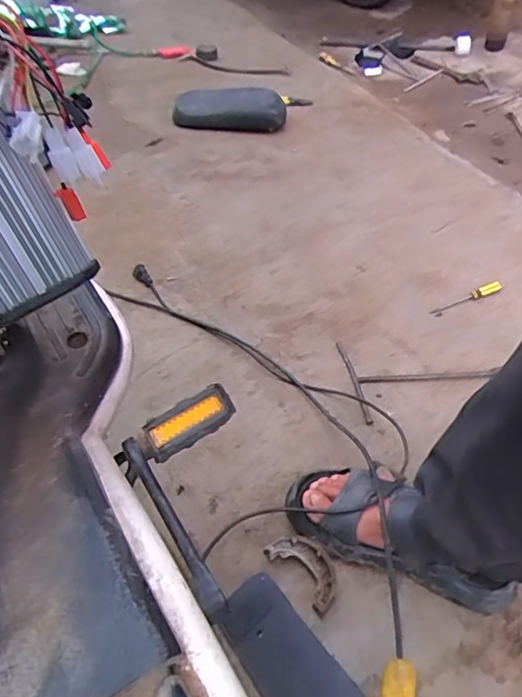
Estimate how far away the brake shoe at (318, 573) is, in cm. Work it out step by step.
Edges: (269, 543), (329, 609)
Physical span across the view ≈ 10.7 cm
Span in pixels = √((329 − 269)² + (609 − 543)²) = 89 px
Focal length ≈ 560 px
Distance = focal length × physical span ÷ span in pixels = 560 × 10.7 ÷ 89 = 67.3 cm
